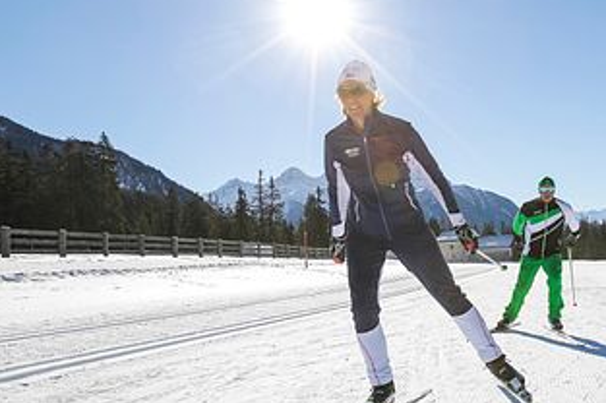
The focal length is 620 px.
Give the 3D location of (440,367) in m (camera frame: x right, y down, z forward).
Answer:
(1.13, 1.33, 4.84)

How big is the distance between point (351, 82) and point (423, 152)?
2.18 ft

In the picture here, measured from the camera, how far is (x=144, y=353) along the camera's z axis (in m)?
6.05

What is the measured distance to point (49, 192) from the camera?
60.8 meters

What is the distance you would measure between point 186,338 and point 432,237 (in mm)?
4029

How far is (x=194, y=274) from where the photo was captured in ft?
74.8

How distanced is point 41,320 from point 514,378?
7.60 metres

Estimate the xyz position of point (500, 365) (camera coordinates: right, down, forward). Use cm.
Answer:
(126, 103, 373)

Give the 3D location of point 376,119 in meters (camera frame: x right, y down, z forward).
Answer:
(0.51, -0.54, 4.07)

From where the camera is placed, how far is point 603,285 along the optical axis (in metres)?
14.7

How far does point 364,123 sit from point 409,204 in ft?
1.98

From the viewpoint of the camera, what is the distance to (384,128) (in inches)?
160

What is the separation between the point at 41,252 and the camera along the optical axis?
1098 inches

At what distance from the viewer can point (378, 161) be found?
13.0ft

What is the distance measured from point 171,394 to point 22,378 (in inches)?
54.0

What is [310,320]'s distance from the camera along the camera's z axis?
27.7 feet

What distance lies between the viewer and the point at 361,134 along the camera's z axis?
4.06 metres
